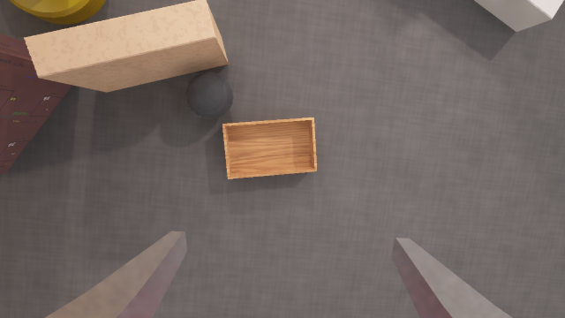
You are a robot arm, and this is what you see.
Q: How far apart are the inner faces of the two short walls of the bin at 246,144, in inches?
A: About 3 inches.
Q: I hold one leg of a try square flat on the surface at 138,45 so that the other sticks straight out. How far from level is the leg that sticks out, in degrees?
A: About 90°.
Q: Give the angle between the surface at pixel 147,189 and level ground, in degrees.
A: About 0°.
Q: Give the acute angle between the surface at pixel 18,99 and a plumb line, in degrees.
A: About 0°.
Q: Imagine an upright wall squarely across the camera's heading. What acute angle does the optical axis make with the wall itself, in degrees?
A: About 9°.
